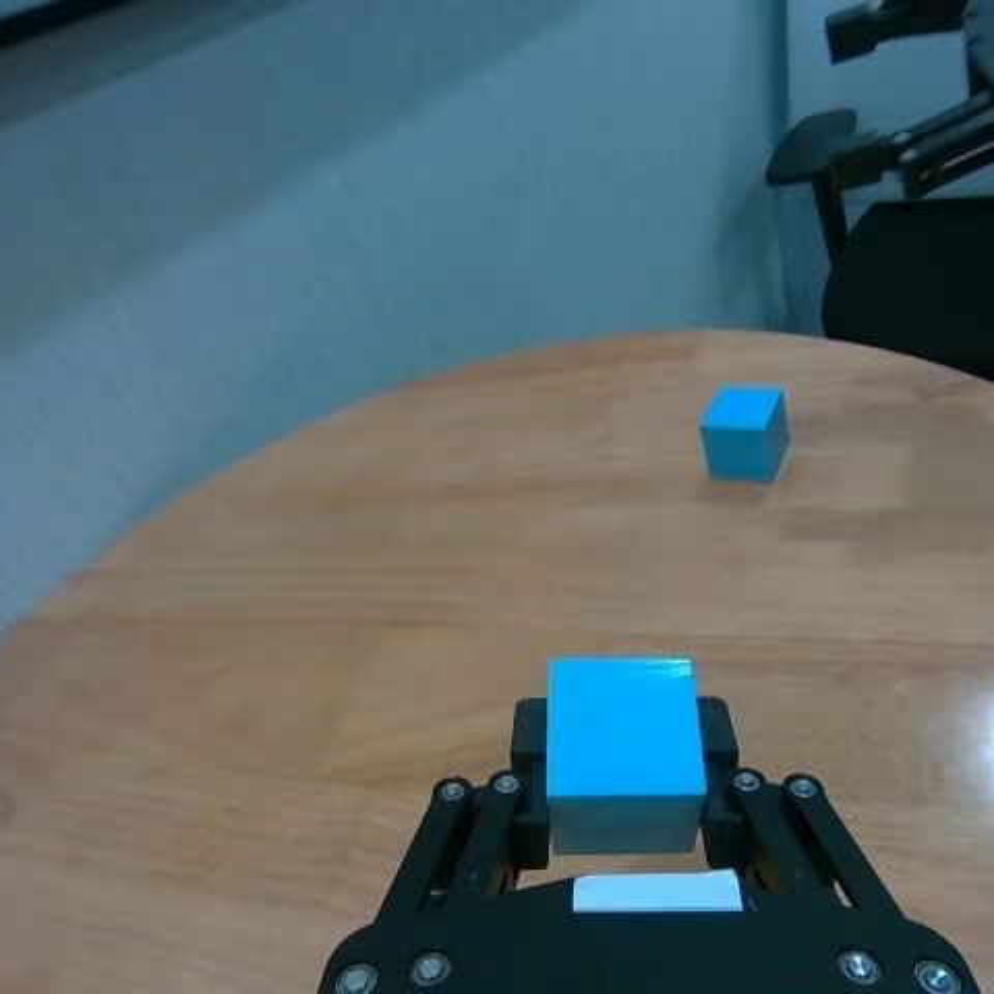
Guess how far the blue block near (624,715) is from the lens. 6.1 inches.
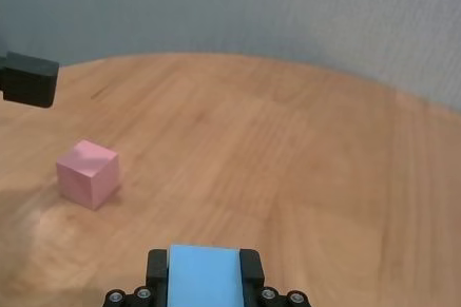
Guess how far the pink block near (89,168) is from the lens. 10.6 inches.
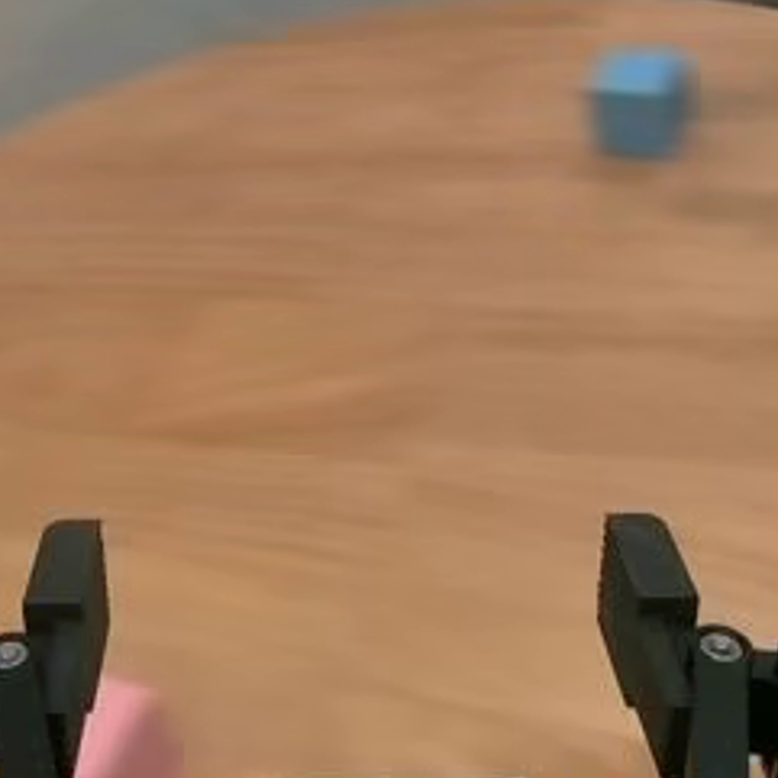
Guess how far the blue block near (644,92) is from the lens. 18.5 inches.
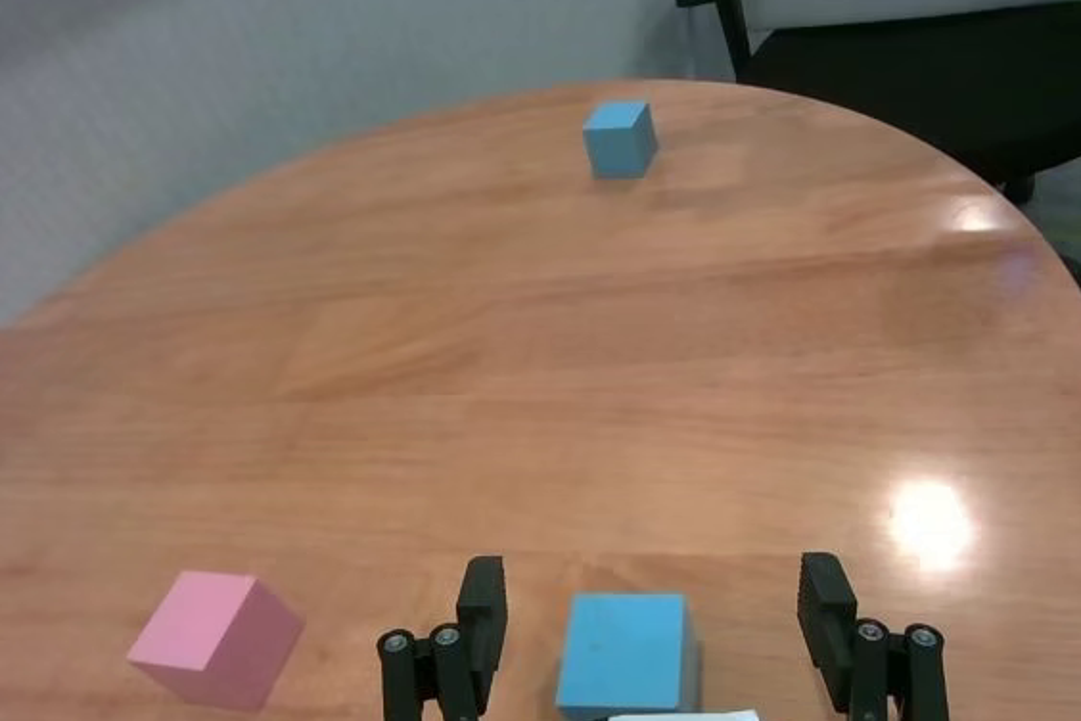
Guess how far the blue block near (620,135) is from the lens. 15.8 inches.
